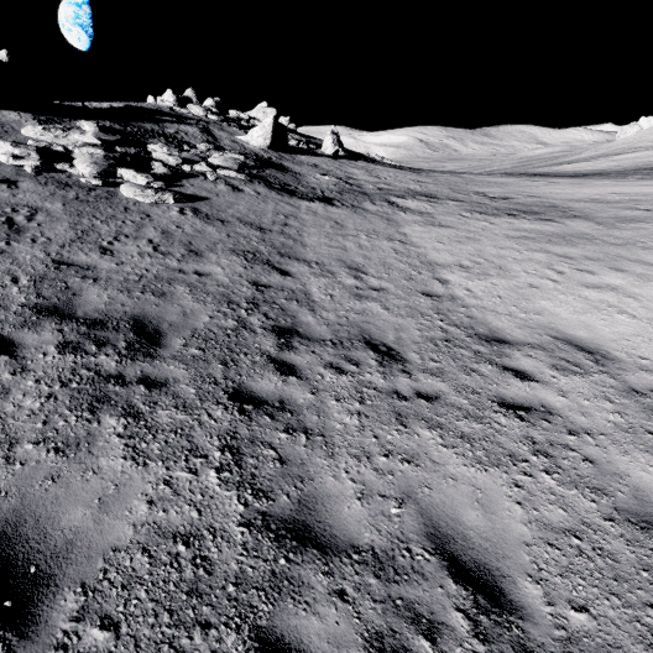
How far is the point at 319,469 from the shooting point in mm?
4739

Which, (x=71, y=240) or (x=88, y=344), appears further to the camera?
(x=71, y=240)

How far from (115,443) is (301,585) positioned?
2747 mm

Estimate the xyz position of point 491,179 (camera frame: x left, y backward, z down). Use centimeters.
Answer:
(-1176, -2889, -1033)

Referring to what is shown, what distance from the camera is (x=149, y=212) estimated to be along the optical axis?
40.8ft

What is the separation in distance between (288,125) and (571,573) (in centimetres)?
6199

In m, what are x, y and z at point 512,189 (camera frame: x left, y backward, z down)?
(-10.47, -22.78, -7.61)

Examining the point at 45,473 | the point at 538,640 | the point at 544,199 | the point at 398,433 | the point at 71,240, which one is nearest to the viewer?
the point at 538,640

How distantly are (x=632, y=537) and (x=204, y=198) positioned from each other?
1483 cm

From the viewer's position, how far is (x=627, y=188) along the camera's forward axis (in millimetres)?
19774

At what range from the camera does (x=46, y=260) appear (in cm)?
872

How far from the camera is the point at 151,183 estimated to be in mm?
14731

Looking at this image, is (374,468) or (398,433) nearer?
(374,468)

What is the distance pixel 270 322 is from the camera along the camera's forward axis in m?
7.82

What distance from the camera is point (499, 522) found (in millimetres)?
4283

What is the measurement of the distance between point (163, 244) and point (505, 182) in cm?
2431

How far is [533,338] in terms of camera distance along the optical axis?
8.12 meters

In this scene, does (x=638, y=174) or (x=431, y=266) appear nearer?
(x=431, y=266)

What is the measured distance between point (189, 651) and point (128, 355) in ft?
14.3

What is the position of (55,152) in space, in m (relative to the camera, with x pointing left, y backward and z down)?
(9.90, -14.99, -6.28)

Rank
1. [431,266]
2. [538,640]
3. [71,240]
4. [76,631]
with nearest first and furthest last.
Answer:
[76,631]
[538,640]
[71,240]
[431,266]

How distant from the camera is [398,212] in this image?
16971mm

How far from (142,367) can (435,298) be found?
6.65m
